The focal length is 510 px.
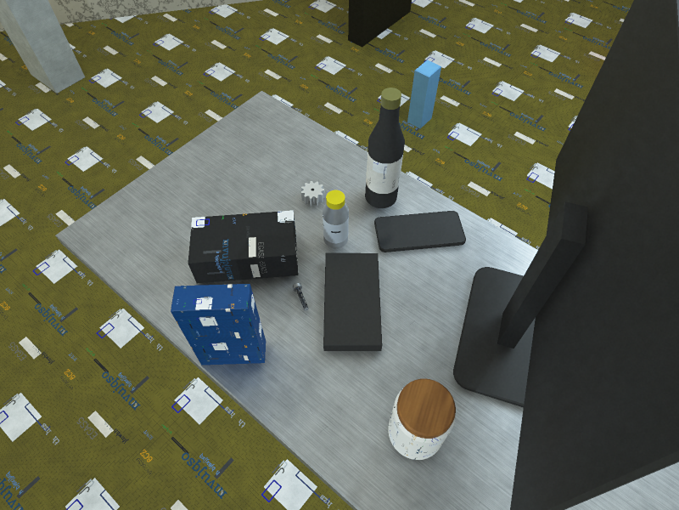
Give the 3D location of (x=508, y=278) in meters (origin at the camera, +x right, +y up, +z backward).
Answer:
(0.279, -0.038, -0.839)

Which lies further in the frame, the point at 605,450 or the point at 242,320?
the point at 242,320

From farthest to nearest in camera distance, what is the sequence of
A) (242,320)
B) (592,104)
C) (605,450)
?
(592,104)
(242,320)
(605,450)

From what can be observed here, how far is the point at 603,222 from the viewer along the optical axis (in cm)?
50.8

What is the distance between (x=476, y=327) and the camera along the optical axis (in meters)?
0.788

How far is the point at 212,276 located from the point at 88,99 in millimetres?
1985

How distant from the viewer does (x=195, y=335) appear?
2.230ft

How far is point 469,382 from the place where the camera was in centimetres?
73.8

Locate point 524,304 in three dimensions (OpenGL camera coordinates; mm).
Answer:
(243, -65, -670)

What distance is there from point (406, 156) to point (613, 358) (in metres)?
1.855

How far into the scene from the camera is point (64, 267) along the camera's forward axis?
1858mm

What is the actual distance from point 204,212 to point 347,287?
313mm

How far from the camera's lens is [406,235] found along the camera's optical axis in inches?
35.05

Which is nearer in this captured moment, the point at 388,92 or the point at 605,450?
the point at 605,450

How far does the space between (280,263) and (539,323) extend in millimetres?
395

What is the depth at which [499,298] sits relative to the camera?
817mm

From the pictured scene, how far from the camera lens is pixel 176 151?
101.9 centimetres

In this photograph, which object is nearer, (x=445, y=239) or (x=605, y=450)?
(x=605, y=450)

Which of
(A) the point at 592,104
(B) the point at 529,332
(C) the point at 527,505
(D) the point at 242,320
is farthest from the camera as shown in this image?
(B) the point at 529,332

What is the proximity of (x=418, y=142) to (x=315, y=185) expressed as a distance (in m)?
1.394

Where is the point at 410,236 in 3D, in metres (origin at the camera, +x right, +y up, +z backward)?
(0.124, 0.032, -0.889)

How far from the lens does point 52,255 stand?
6.193 ft

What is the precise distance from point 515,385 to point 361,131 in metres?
1.707
